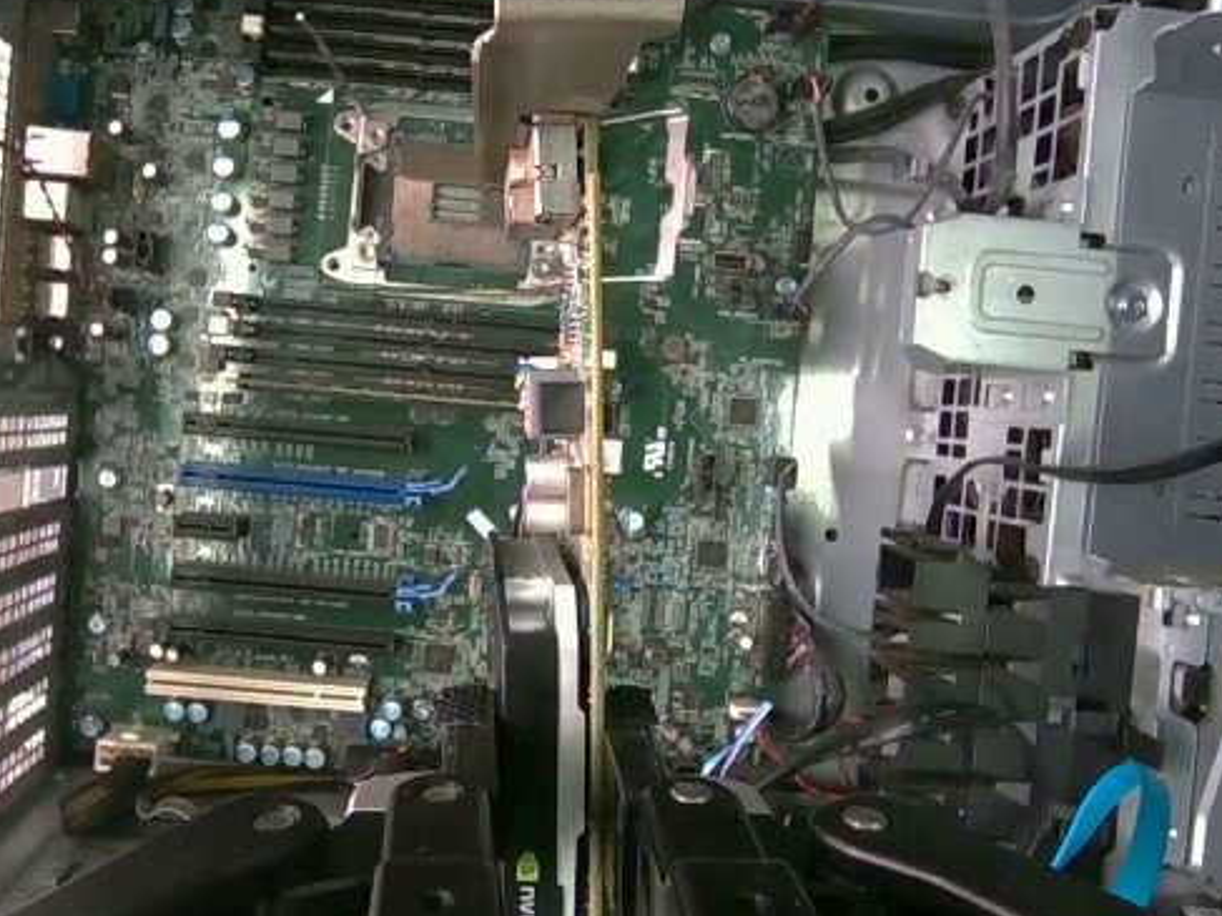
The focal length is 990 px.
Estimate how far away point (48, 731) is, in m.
0.386
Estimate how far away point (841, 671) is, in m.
0.402
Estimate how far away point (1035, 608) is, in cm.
32.4
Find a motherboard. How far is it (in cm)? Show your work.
Position in the image: (329, 330)
Edges: (84, 353), (790, 394)
Span in the image = √((790 − 84)² + (394 − 353)²) = 707 px
Physical span ≈ 28.4 cm
Depth = focal length × physical span ÷ span in the image = 990 × 28.4 ÷ 707 = 39.8 cm
